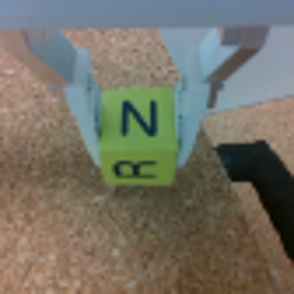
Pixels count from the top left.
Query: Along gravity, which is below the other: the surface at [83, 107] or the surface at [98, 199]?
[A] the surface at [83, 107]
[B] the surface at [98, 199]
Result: [B]
